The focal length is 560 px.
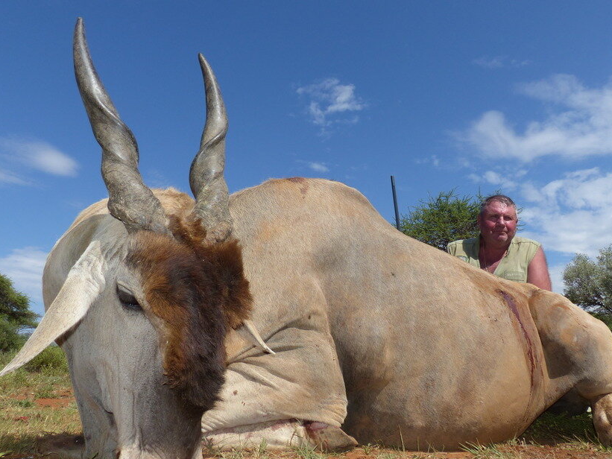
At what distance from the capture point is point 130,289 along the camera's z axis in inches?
91.0

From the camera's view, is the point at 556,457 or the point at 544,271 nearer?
the point at 556,457

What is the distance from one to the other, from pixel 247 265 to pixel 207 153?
684 mm

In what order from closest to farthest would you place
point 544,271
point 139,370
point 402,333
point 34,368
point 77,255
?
1. point 139,370
2. point 77,255
3. point 402,333
4. point 544,271
5. point 34,368

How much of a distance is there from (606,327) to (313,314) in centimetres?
231

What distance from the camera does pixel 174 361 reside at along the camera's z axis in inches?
83.1

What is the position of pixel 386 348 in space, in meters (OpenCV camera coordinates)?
(0.48, 0.70, 3.31)

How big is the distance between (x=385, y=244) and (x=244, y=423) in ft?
4.67

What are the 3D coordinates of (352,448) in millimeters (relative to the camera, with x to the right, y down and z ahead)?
(259, 1222, 3137)

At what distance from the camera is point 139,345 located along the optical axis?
225 centimetres

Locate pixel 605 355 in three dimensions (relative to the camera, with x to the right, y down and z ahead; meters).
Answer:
(2.02, 0.85, 3.72)

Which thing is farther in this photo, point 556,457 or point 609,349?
point 609,349

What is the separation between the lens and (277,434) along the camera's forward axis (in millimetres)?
2972

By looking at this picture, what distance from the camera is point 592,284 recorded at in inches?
696

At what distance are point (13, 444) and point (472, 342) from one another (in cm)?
268

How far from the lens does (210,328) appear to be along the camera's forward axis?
2.19m

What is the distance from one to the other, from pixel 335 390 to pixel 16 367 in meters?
1.66

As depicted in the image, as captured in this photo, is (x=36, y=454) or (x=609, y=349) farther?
(x=609, y=349)

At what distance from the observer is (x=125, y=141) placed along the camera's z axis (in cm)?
274

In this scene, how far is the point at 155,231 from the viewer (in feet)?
8.00

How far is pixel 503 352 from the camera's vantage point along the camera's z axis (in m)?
3.53

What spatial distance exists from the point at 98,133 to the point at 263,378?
1510mm

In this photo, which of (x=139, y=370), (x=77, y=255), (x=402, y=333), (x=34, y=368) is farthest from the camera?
(x=34, y=368)
